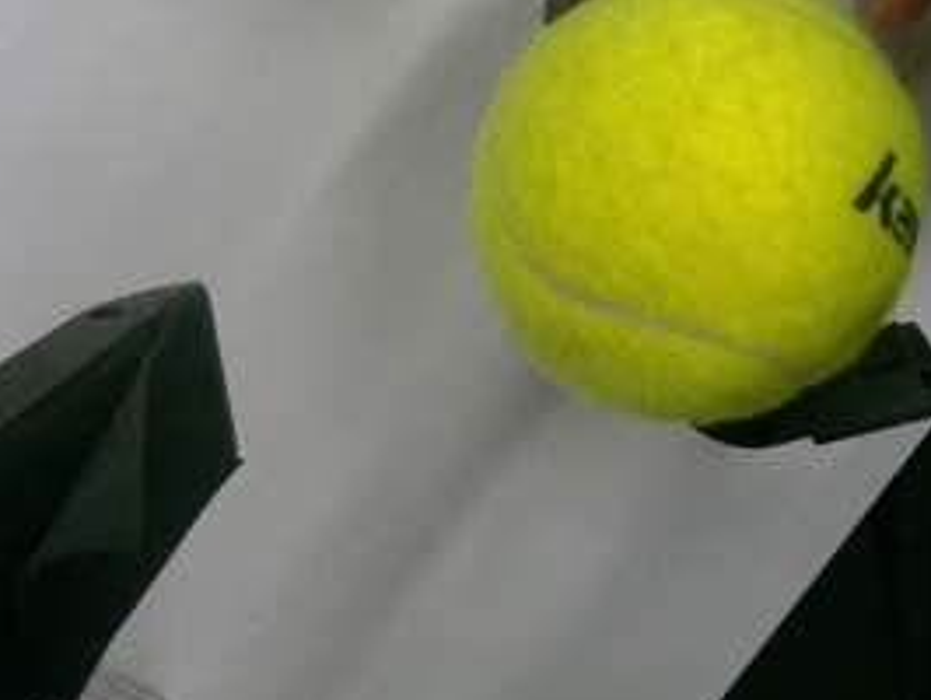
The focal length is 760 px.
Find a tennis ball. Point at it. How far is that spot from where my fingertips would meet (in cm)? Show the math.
Where the fingertips would meet: at (604, 324), depth ≈ 10.8 cm
Tennis ball: at (701, 162), depth ≈ 9.1 cm
Forward = object depth − fingertip depth = 9.1 − 10.8 = -1.7 cm
Right of the fingertips ≈ 1.1 cm
Down from the fingertips ≈ -1.9 cm
Straight-line distance = √(forward² + right² + down²) = √((-1.7)² + 1.1² + (-1.9)²) = 2.8 cm
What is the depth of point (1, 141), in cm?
16.8
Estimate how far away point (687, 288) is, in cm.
9.7
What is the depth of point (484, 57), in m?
0.176
